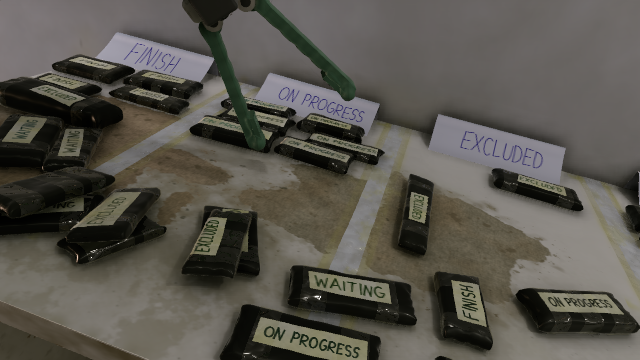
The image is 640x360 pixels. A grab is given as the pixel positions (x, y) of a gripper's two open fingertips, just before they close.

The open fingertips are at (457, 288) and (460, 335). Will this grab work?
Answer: No

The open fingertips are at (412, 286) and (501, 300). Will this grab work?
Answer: Yes

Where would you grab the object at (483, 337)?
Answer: [[426, 302], [492, 317]]

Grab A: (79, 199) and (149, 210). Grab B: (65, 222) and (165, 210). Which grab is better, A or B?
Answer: B

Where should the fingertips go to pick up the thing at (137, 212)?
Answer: [[82, 209], [156, 217]]

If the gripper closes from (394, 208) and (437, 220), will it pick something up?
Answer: Yes

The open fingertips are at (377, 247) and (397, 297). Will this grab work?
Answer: No

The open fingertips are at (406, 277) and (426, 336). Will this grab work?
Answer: No

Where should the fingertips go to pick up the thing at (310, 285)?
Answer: [[349, 270], [362, 337]]

